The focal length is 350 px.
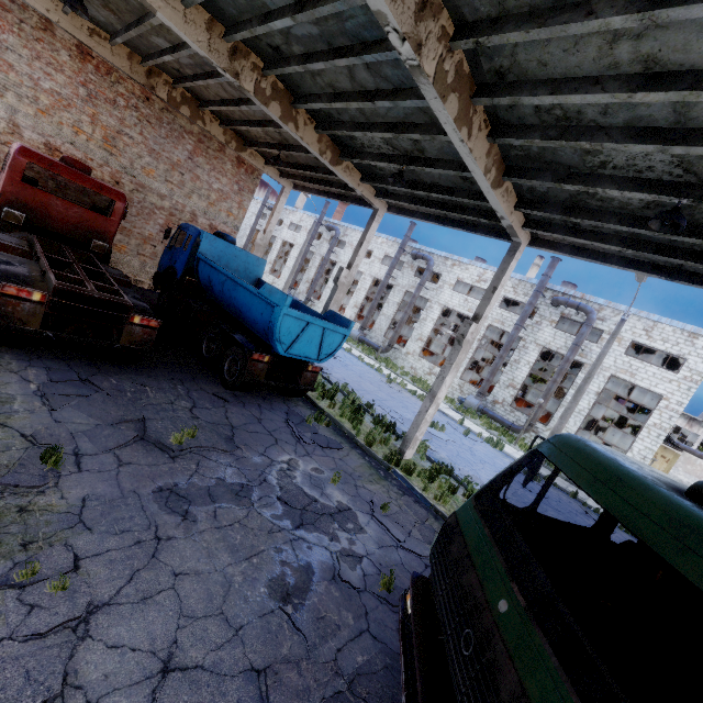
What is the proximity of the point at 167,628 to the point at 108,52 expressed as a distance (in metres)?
17.1

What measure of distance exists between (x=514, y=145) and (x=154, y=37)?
37.5 feet

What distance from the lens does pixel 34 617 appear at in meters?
3.25

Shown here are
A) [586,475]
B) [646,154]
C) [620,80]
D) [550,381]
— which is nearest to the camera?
[586,475]

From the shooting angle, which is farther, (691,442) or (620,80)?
(691,442)

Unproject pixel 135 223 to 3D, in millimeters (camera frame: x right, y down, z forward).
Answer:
(-9518, -5643, 15500)

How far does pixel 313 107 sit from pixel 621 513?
36.3 feet

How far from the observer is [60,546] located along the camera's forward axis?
3.93m

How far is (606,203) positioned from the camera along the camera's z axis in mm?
7684

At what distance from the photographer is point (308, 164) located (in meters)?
15.0

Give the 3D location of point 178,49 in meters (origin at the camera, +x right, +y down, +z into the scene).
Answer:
(-5.11, -8.91, 10.38)

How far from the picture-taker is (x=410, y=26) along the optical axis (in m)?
5.04

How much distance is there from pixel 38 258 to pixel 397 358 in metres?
28.3

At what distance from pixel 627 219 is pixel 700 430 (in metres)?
61.2

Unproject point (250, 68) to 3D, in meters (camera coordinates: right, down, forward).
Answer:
(-2.62, -7.38, 9.17)

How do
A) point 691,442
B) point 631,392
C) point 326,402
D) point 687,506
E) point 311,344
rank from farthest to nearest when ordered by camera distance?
point 691,442 → point 631,392 → point 326,402 → point 311,344 → point 687,506

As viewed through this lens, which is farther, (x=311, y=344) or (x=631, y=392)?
(x=631, y=392)

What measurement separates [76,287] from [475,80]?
8729 mm

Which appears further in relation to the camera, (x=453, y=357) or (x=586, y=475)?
(x=453, y=357)

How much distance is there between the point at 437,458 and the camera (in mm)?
13086

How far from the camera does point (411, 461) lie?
37.8ft

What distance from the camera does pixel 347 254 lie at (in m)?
40.4

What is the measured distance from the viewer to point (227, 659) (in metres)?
3.69
